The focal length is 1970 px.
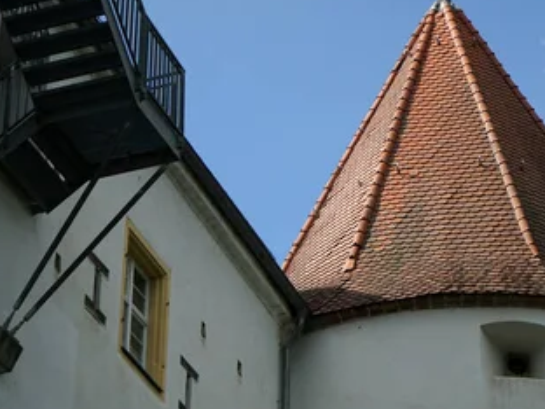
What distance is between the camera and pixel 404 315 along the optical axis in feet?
72.2

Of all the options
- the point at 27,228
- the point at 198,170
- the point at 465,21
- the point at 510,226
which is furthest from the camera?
the point at 465,21

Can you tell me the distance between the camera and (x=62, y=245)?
16901mm

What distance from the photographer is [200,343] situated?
1961 cm

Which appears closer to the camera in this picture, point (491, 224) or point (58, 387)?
point (58, 387)

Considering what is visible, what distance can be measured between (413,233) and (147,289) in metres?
5.13

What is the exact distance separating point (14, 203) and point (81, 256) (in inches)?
28.3

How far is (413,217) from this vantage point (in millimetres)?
23580

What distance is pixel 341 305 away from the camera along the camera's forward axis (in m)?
22.2

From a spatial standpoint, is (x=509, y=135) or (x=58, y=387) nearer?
(x=58, y=387)

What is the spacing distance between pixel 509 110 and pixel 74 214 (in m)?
10.6

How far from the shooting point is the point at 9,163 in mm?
15839

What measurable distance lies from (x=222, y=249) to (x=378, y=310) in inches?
89.2

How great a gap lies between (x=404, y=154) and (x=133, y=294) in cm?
691

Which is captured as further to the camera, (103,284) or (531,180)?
(531,180)

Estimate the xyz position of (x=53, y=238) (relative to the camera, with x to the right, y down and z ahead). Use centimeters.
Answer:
(-185, 29, 1679)

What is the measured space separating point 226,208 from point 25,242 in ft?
14.7

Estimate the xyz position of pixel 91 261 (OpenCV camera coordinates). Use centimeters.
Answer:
(-159, 50, 1749)

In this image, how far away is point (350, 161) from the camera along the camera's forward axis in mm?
25631

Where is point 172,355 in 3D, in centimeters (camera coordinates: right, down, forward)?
(-96, 144, 1890)

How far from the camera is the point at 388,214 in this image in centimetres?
2380

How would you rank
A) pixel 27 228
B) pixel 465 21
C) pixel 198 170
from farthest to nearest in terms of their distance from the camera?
pixel 465 21
pixel 198 170
pixel 27 228

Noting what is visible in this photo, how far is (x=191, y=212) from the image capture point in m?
20.0
